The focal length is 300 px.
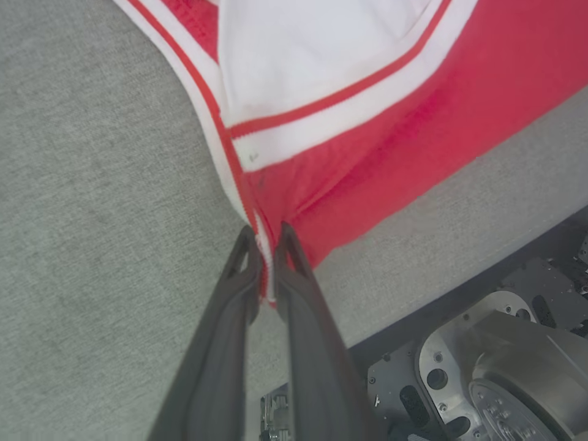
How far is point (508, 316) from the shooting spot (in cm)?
36.7

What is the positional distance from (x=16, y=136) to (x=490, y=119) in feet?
0.788

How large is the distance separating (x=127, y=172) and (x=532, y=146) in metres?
0.223

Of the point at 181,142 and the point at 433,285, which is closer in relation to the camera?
the point at 181,142

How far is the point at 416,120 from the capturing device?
6.26 inches

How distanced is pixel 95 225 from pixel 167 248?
3.3 cm

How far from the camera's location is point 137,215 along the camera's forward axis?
132mm

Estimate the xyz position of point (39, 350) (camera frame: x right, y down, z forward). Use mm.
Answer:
(-119, 61, 131)

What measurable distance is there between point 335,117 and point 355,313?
106 mm

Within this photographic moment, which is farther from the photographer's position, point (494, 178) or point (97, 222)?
point (494, 178)

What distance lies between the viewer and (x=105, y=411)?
143 mm

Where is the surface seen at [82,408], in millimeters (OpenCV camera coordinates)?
(-105, 94, 140)

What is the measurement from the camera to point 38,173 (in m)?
0.122

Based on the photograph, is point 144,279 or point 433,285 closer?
point 144,279

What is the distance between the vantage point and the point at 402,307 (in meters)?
0.178

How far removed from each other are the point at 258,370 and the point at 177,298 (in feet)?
0.186

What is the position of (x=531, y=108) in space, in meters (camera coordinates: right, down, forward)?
(0.140, -0.066, 0.176)

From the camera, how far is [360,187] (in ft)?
0.504

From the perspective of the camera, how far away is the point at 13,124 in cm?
11.8

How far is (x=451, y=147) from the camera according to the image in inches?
6.63

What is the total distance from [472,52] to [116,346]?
0.239 m
